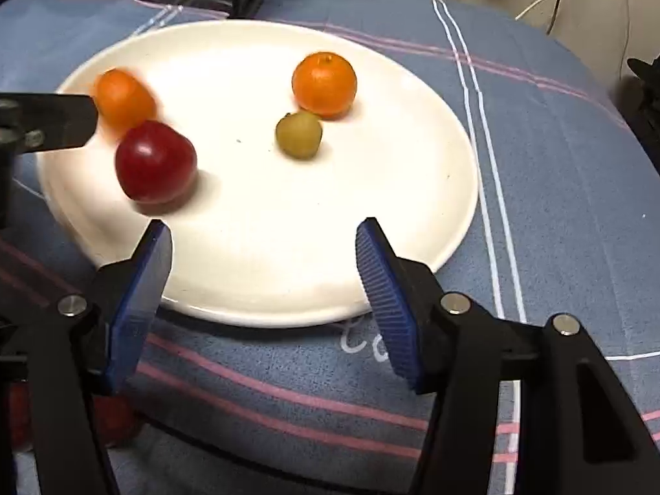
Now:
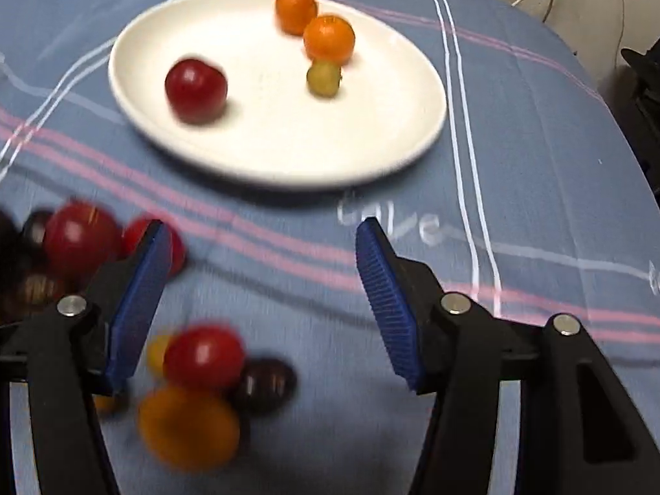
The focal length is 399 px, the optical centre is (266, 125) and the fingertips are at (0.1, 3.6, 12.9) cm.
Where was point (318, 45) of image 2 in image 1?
[310, 94]
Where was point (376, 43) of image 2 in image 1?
[382, 85]
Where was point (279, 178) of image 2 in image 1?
[261, 315]
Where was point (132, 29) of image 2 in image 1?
[81, 75]
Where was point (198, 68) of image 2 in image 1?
[156, 139]
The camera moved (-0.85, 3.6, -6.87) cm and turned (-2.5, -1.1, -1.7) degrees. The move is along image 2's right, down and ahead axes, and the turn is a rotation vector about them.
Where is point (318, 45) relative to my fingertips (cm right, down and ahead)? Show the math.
In image 1: (310, 94)
Lens distortion: small
Without the rotation = (310, 94) rotated by (2.5, 1.1, 1.7) degrees = (319, 78)
Shift in y = 78 - 45 = 33 px
Pixels from centre = 78 - 125 = -47 px
Depth = (focal length × move down - pixels from centre × move ahead) / shift = (399 × 3.6 - (-47) × (-6.87)) / 33 = (1436.4 - 322.89) / 33 = 1113.51 / 33 = 33.7 cm
Right of the camera = (x - centre x) × depth / focal length = (318 - 266) × 33.7 / 399 = 4.4 cm
Down from the camera = (y - centre y) × depth / focal length = (45 - 125) × 33.7 / 399 = -6.8 cm
From the fingertips = (right, down, depth) - fingertips = (4.4, -6.8, 33.7) - (0.1, 3.6, 12.9) = (4.3, -10.4, 20.8) cm
Would closing now pinch that exact spot? no
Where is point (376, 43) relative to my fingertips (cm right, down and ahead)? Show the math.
In image 1: (382, 85)
Lens distortion: too large to triangulate
Depth by eye ≈ 35.3 cm
Right of the camera ≈ 10.1 cm
Down from the camera ≈ -7.6 cm
From the fingertips = (right, down, depth) - fingertips = (10.1, -7.6, 35.3) - (0.1, 3.6, 12.9) = (10.0, -11.2, 22.4) cm
Would closing now pinch that exact spot? no
